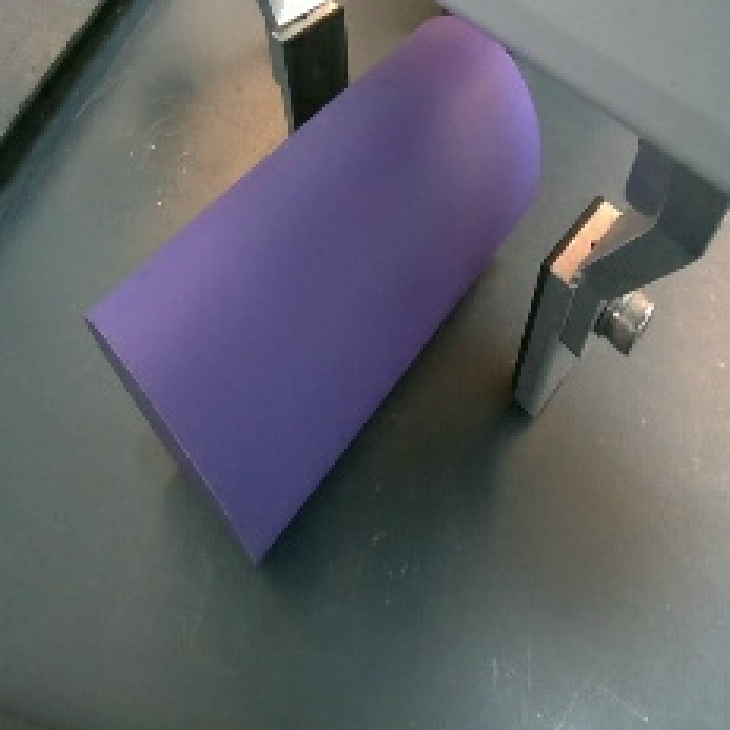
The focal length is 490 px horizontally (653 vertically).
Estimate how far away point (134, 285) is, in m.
0.105
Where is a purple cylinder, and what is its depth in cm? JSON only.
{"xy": [267, 336], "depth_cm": 10.4}
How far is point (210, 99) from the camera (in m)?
0.187
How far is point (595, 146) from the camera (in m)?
0.179
